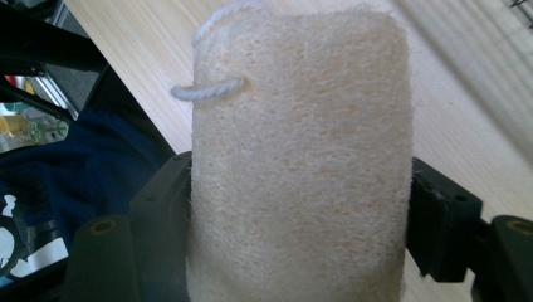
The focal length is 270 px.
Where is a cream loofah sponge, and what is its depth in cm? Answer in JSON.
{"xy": [302, 165], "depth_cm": 6.2}
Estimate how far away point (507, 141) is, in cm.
14.1
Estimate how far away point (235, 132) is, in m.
0.063
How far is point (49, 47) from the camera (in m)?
0.387
